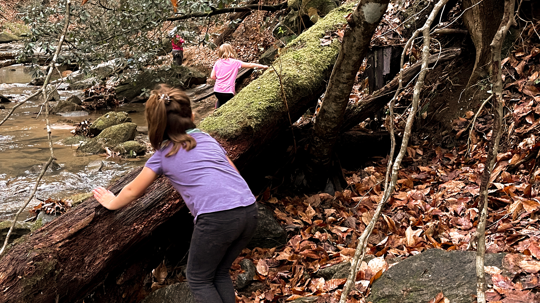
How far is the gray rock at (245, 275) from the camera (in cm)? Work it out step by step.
Edge pixels: (248, 259), (239, 290)
Actual size ≈ 26.8 cm
Size in pixels = √((248 − 239)² + (290 − 259)²) = 32 px
Focal length ≈ 550 px
Depth = focal length × actual size ÷ size in pixels = 550 × 26.8 ÷ 32 = 460.6 cm
